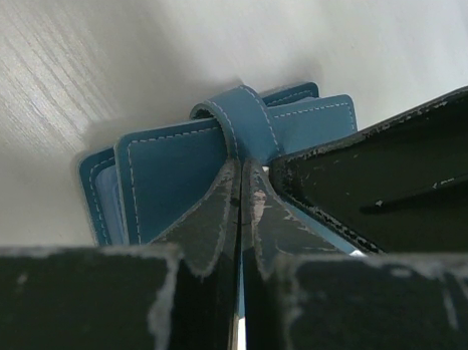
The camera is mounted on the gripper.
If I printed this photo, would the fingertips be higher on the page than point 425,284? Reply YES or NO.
YES

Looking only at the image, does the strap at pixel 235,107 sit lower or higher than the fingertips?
higher

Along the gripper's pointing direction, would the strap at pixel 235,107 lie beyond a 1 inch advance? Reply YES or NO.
NO

